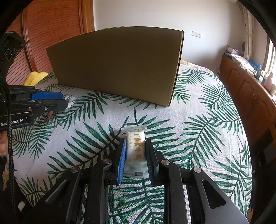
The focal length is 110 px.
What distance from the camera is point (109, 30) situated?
0.104 meters

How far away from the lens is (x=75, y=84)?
0.215 meters

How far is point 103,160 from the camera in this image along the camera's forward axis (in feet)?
0.256

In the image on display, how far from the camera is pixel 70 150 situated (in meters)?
0.119

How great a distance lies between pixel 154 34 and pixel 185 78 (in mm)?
190

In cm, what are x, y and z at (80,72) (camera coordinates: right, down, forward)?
(-11.0, -8.4, 18.1)

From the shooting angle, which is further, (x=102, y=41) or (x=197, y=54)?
(x=197, y=54)

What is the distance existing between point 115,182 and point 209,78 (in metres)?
0.352

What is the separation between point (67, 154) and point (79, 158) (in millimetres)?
22

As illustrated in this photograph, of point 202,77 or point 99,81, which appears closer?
point 99,81

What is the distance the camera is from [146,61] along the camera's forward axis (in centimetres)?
12.7

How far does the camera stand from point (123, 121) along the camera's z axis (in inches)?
6.08

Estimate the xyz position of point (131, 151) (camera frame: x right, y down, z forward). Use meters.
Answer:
(-0.004, 0.038, 0.104)

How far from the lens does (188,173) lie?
0.065 metres

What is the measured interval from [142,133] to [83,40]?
16.6 cm

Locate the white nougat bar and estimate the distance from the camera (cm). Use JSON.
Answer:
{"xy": [135, 148], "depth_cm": 10.7}

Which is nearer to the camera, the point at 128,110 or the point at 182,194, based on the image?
the point at 182,194

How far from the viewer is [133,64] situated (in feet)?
0.447
